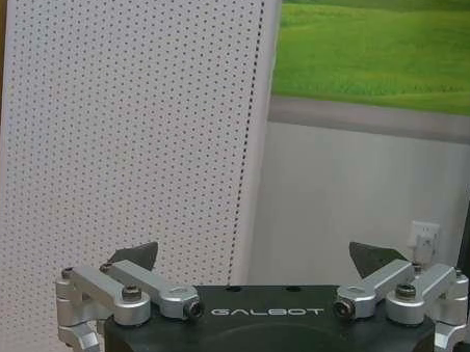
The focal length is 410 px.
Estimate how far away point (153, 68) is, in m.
0.80
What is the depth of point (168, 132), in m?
0.81
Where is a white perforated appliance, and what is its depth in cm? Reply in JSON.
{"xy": [132, 140], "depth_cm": 82.4}
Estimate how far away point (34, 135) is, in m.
0.85
